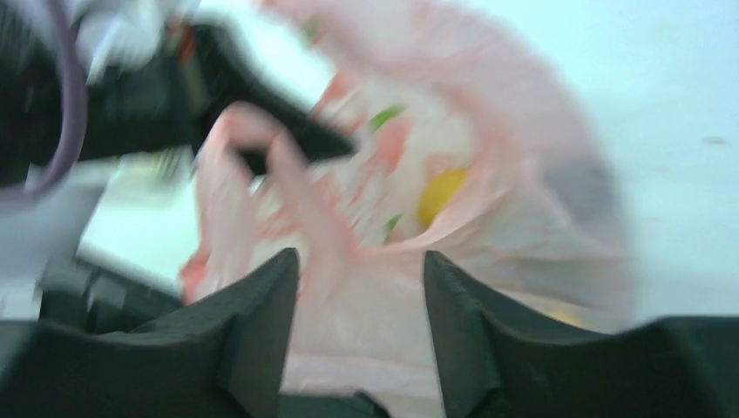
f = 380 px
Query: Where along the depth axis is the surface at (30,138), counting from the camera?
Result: 20.1 cm.
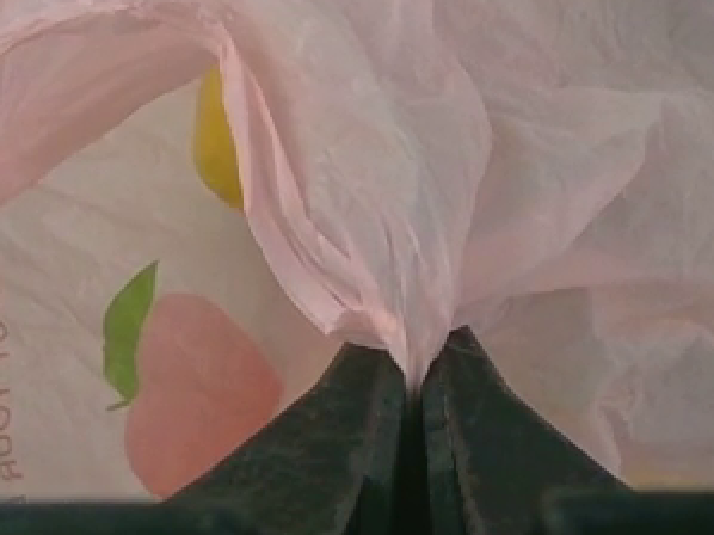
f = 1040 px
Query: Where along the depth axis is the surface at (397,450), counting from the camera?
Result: 9.5 cm.
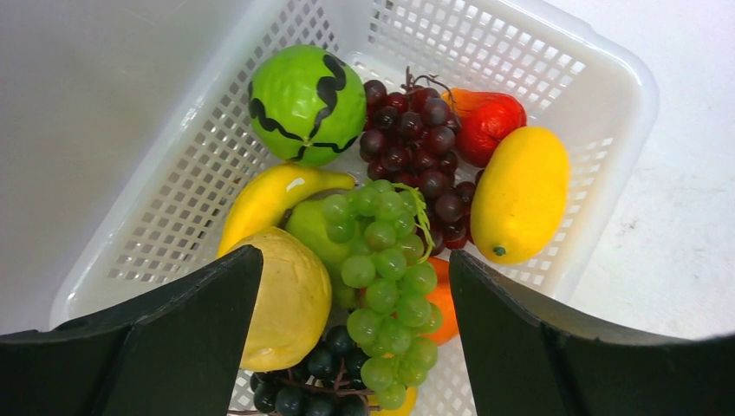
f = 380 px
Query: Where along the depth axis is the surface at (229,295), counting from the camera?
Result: 11.7 cm.
